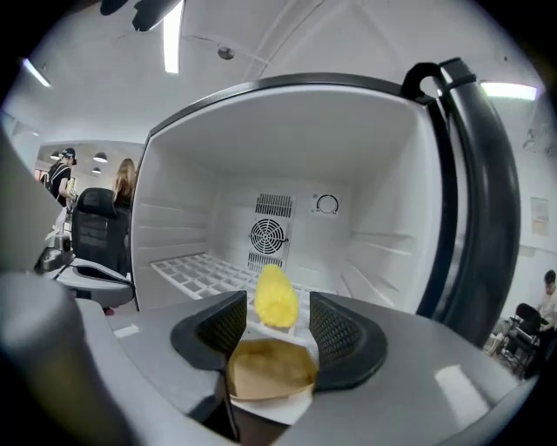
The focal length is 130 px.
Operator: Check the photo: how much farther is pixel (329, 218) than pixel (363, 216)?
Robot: That's about 8.7 centimeters.
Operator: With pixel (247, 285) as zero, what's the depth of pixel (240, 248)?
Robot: 10.6 centimeters behind.
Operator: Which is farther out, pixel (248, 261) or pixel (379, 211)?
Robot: Pixel (248, 261) is more distant.
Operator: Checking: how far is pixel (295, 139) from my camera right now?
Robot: Depth: 15.1 centimeters.
